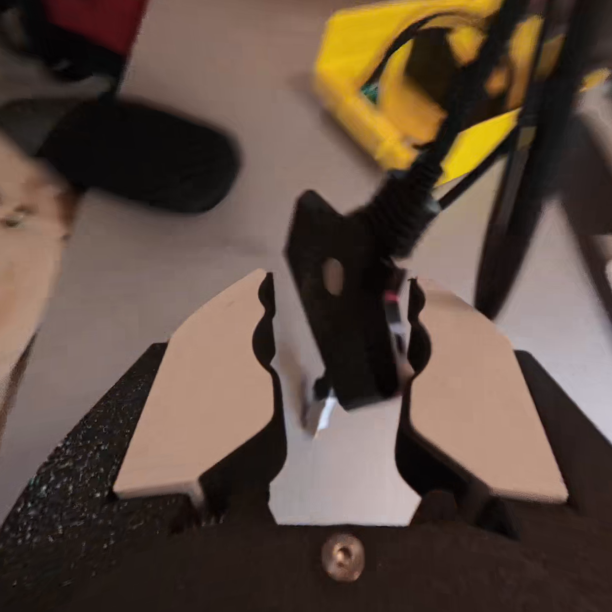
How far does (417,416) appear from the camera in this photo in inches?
2.85

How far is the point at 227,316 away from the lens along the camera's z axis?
0.342 ft

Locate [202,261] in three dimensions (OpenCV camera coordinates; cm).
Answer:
(-9.6, -4.5, 37.0)

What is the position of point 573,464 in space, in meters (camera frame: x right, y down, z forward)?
(0.048, 0.028, 0.062)

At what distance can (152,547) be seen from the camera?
0.176ft

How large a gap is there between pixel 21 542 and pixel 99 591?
0.018 metres

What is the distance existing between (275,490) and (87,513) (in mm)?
252

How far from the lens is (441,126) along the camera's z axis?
9.6 centimetres

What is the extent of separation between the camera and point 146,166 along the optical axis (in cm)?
38.9

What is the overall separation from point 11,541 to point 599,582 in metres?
0.084

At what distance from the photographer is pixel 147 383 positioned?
8.4 cm

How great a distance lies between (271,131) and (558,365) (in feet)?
1.384

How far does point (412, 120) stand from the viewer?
48.8 cm

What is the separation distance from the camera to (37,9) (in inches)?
28.05
